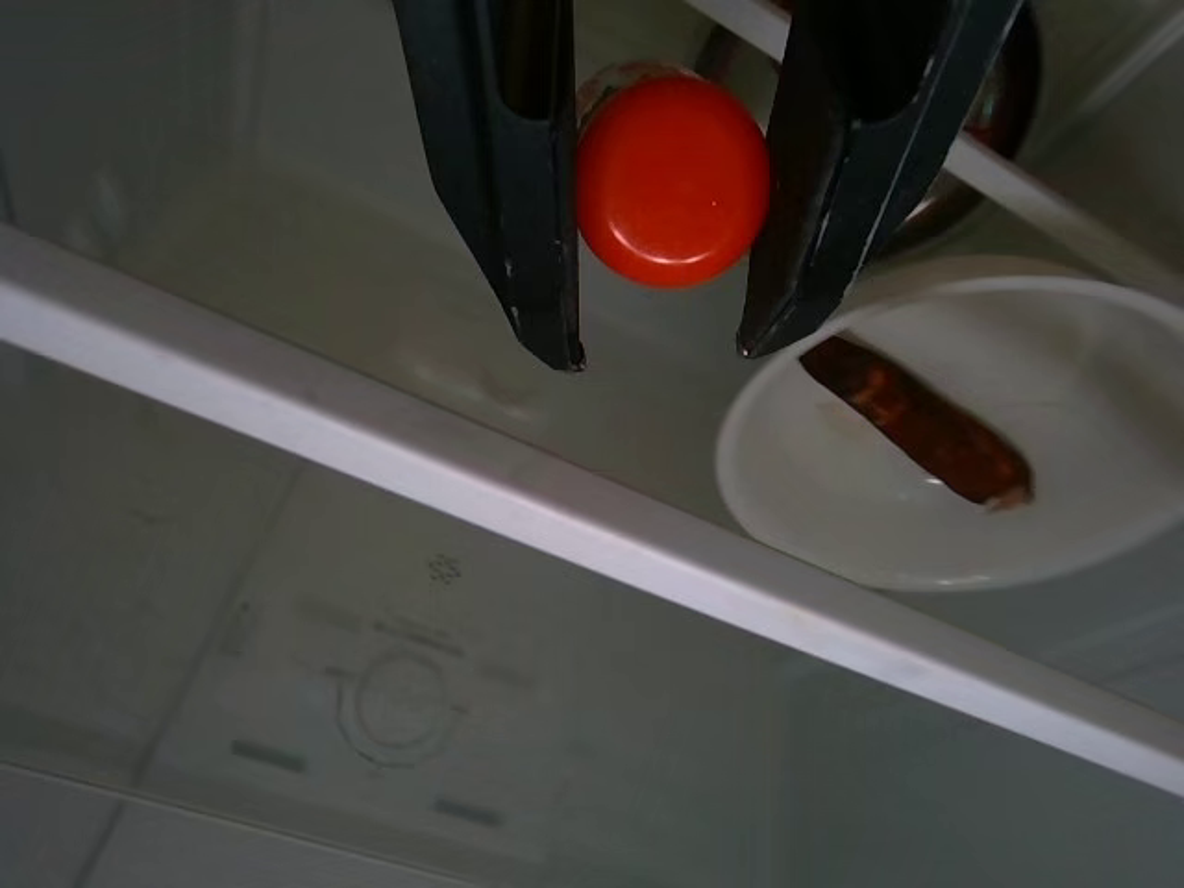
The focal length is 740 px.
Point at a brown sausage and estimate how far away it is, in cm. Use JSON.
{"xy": [916, 422], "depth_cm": 26.1}
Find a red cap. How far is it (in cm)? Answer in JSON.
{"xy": [670, 180], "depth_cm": 8.1}
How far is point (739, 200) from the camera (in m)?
0.083
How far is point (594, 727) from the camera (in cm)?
33.4
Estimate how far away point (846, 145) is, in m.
0.068
